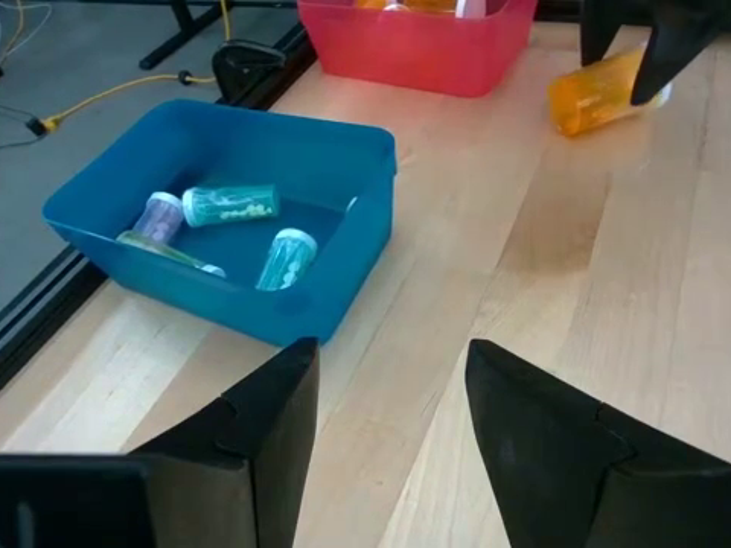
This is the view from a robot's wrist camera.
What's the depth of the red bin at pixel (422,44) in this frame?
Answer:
40.1cm
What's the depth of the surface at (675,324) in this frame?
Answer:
25.4cm
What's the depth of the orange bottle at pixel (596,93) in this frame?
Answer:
34.3cm
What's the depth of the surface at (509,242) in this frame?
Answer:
30.6cm
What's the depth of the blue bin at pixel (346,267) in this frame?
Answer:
26.4cm
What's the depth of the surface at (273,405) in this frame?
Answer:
7.3cm
